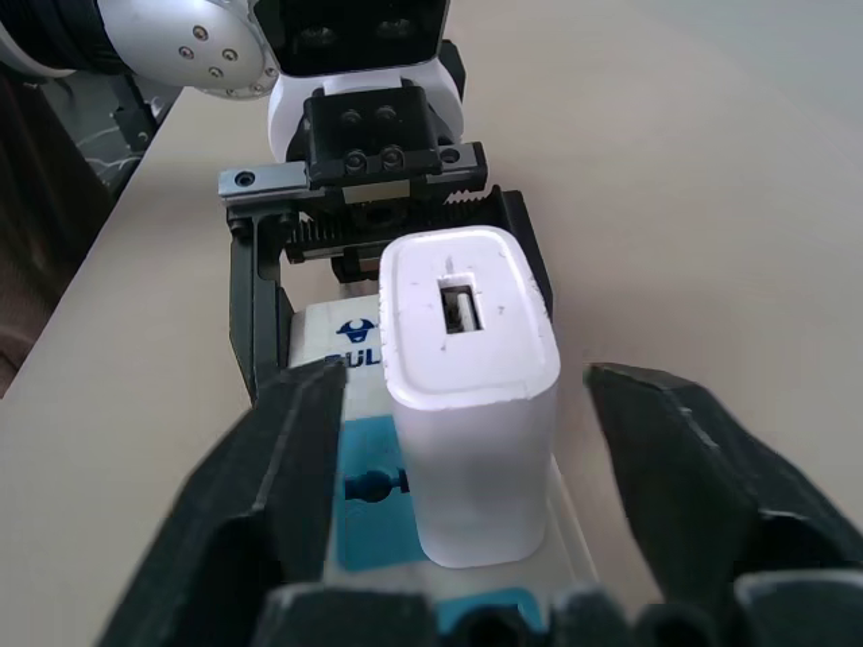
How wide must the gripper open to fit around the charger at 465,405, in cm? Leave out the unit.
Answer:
2.5
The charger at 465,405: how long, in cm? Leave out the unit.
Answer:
6.4
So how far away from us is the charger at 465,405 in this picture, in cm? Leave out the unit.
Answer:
7.8
